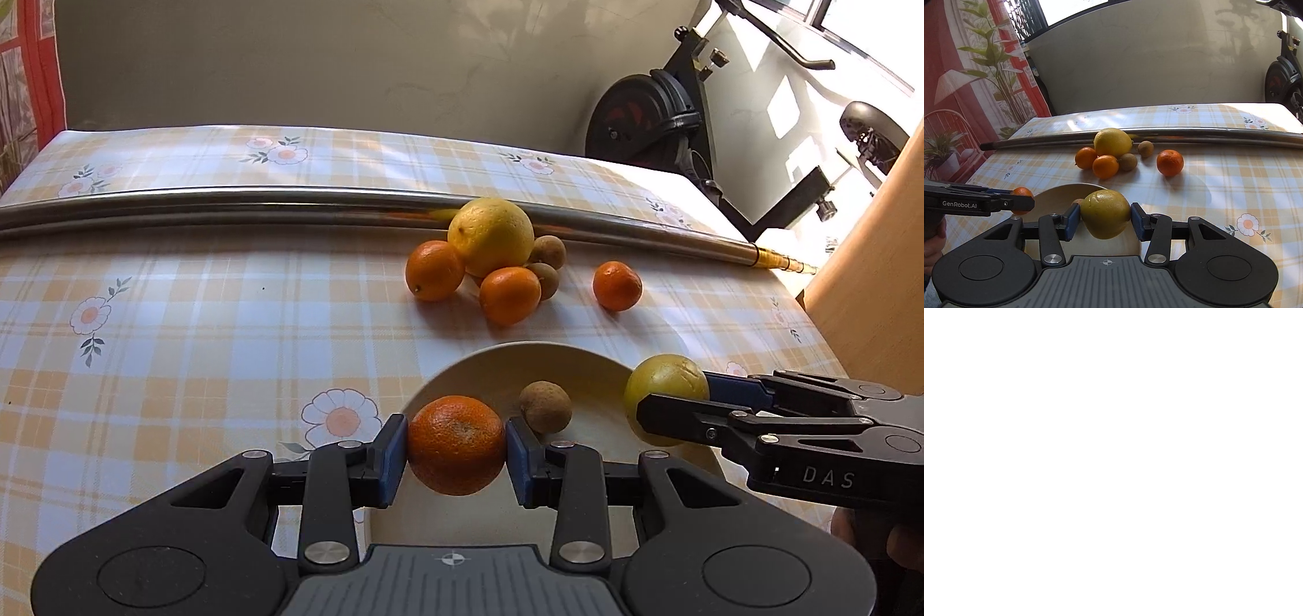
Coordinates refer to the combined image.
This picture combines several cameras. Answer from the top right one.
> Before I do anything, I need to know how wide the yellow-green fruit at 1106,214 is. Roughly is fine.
0.04 m.
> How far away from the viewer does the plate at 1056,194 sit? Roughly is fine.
0.25 m.
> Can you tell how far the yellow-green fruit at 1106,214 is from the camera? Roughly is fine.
0.12 m.
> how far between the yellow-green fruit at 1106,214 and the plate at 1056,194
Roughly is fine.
0.15 m.
